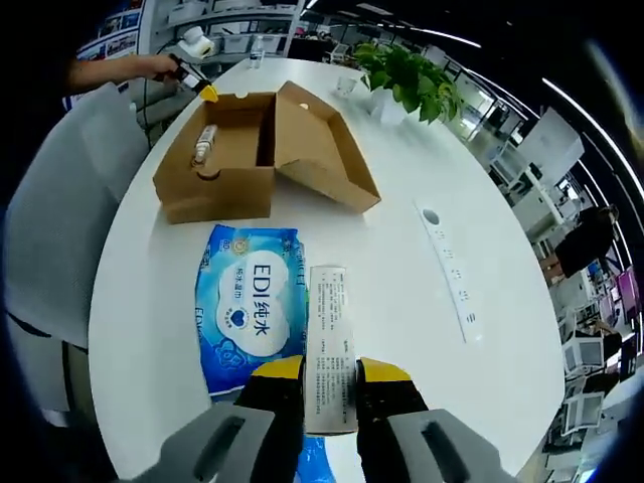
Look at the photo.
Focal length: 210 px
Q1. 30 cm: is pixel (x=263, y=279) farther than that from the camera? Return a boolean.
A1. false

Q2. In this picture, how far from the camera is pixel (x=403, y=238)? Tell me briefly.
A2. I'd say 34.2 cm.

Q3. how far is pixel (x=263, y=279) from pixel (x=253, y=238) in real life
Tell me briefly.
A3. About 4.8 cm apart.

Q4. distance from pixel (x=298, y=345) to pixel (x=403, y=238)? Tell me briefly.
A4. Roughly 24.4 cm.

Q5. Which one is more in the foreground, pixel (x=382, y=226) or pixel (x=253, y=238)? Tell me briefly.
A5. That would be pixel (x=253, y=238).

